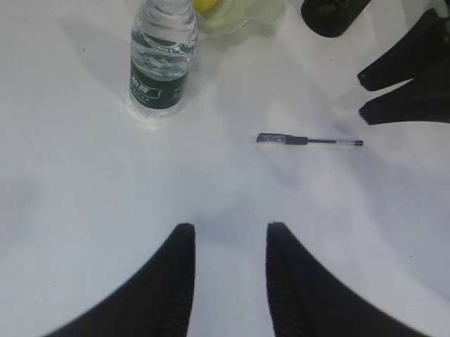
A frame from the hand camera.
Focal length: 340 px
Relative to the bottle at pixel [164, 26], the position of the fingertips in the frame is lower.
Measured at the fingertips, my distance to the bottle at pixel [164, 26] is 21.3 centimeters.
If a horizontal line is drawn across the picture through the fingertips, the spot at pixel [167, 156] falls above it.
